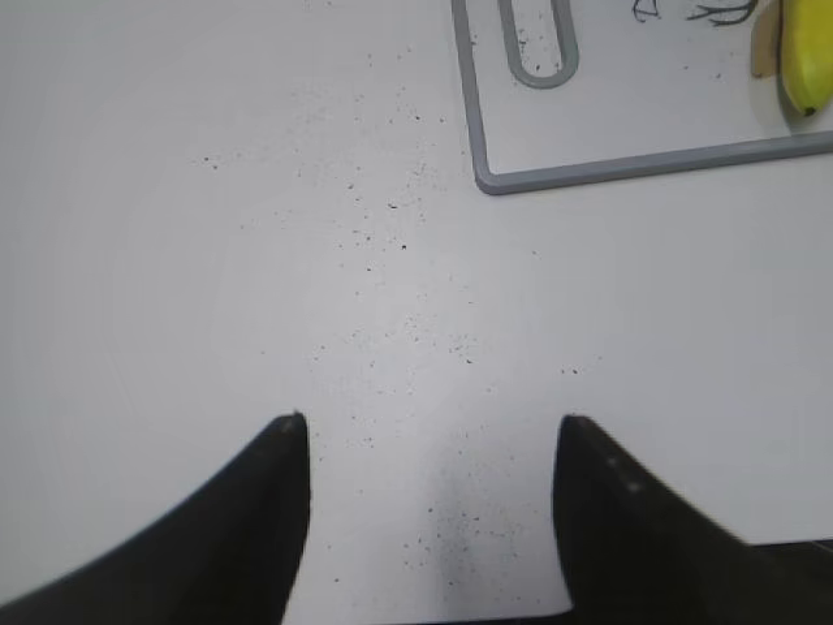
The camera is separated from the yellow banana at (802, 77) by 32.9 cm.
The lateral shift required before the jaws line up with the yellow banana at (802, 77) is 19.1 cm to the right.
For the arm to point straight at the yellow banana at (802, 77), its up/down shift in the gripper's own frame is 6.0 cm up.
